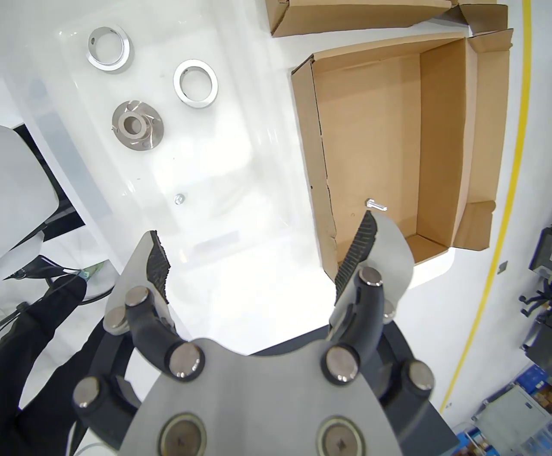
* **the spot at [133, 171] camera distance (inches):** 10.5
* **the hub @ [138, 126] camera distance (inches):** 9.3
* **depth reading for the small bolt @ [179, 199] (inches):** 11.2
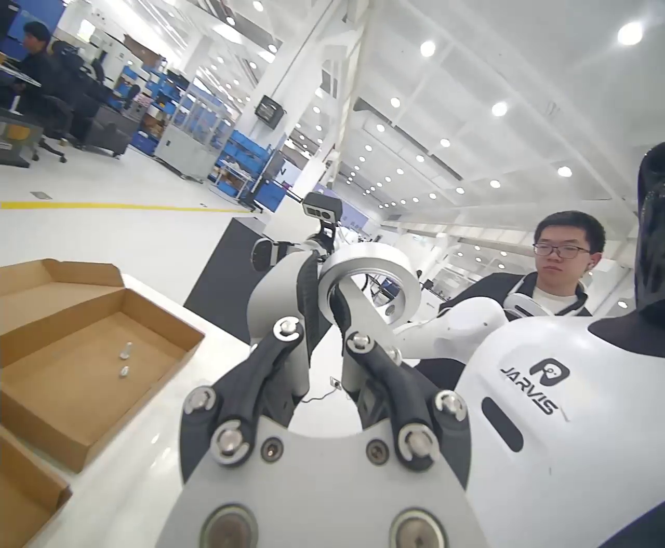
* **the spot at [228, 420] camera distance (inches):** 2.5
* **the spot at [423, 74] camera distance (inches):** 180.5
* **depth reading for the spot at [561, 356] (inches):** 9.9
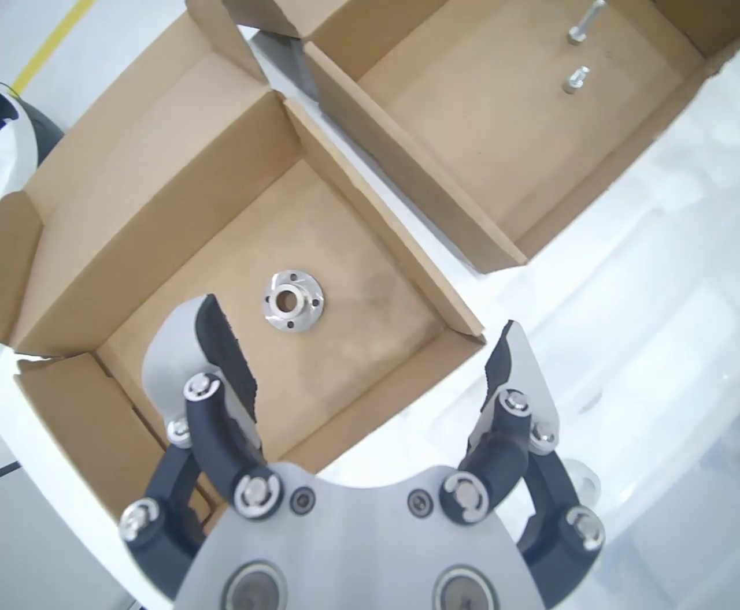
* **the metal flange @ [292, 300] camera distance (inches):** 9.5
* **the spot at [174, 338] camera distance (inches):** 3.2
* **depth reading for the spot at [295, 203] (inches):** 9.8
